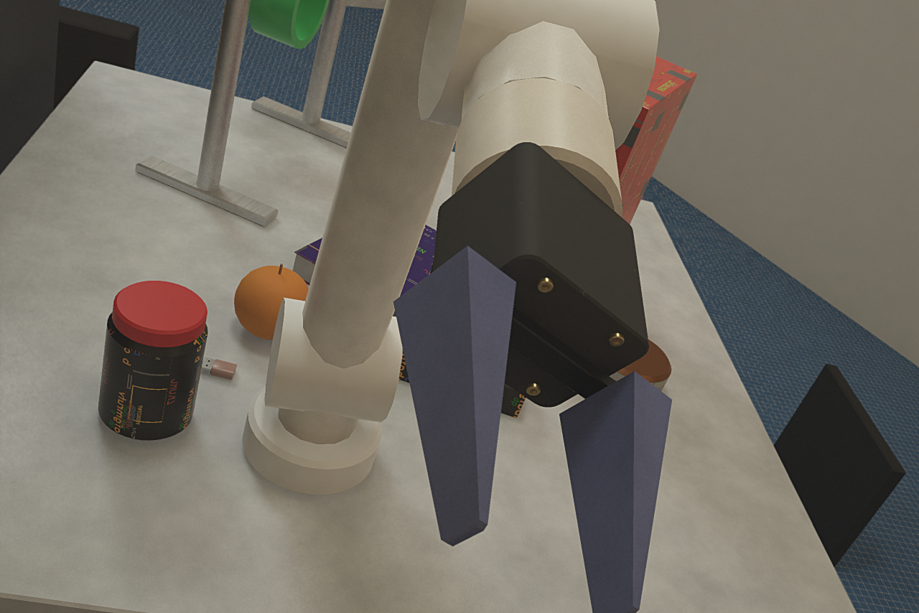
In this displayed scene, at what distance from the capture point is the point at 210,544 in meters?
0.630

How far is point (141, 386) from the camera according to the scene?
0.654 meters

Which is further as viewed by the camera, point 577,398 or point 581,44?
point 577,398

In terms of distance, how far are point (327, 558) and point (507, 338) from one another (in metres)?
0.440

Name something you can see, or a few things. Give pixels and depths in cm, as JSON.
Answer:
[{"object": "jar", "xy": [152, 359], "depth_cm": 64.2}]

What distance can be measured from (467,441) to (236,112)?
1064 millimetres

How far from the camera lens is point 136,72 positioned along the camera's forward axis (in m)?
1.223

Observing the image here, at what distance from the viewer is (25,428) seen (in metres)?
0.667

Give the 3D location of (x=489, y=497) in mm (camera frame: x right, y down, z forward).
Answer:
(7, 47, 226)

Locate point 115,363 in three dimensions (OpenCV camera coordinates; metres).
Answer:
(-0.245, 0.041, 0.651)

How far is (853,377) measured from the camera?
9.679 feet

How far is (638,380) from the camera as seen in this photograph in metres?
0.298

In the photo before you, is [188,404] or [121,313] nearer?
[121,313]

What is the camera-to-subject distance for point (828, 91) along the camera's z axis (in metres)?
3.270

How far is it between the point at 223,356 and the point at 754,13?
317.8 cm

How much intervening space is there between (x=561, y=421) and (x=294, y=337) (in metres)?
0.362

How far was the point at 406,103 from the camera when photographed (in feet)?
1.674

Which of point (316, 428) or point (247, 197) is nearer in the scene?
point (316, 428)
